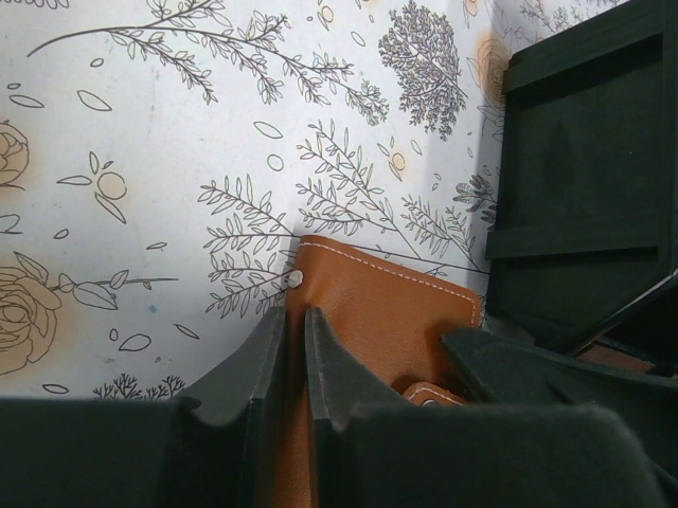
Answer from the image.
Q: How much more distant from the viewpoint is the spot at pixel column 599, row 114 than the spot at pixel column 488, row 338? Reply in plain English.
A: In this image, the spot at pixel column 599, row 114 is behind the spot at pixel column 488, row 338 by roughly 42 mm.
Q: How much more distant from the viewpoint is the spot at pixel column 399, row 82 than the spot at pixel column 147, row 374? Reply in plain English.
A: In this image, the spot at pixel column 399, row 82 is behind the spot at pixel column 147, row 374 by roughly 76 mm.
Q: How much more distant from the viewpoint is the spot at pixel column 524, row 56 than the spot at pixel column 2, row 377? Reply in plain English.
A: In this image, the spot at pixel column 524, row 56 is behind the spot at pixel column 2, row 377 by roughly 141 mm.
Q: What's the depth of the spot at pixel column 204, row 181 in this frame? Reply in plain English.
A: The picture puts the spot at pixel column 204, row 181 at a depth of 138 mm.
